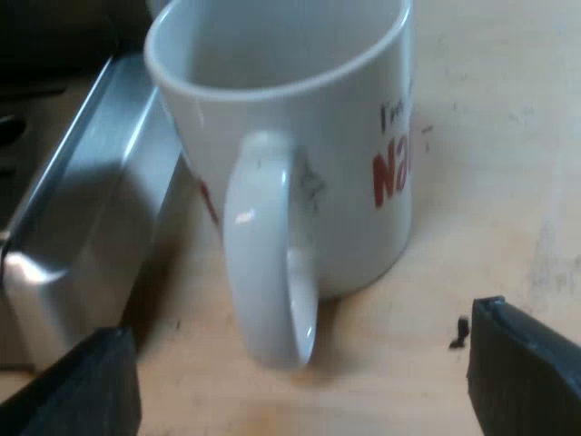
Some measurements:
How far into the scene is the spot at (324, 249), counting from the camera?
0.190 m
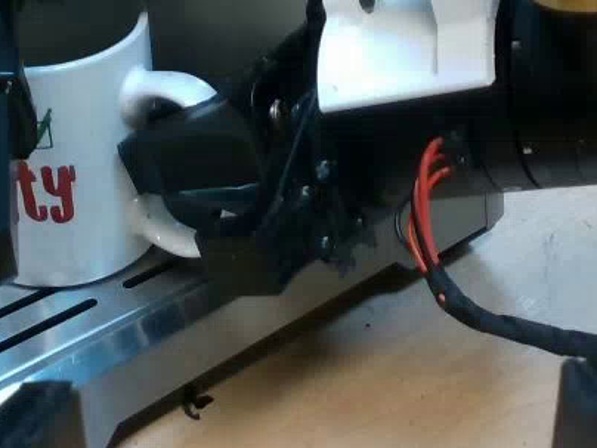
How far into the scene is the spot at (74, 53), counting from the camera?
0.299 m
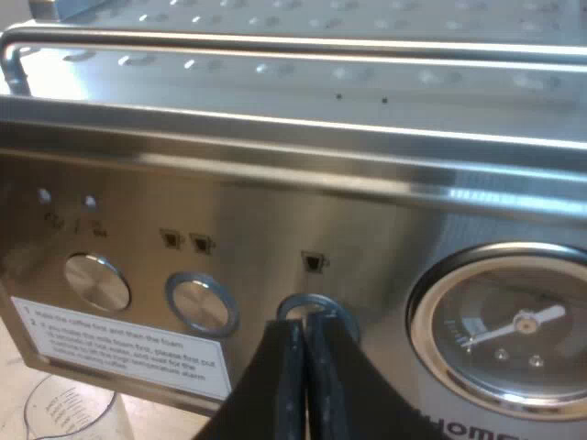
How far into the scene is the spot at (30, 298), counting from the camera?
0.163 m
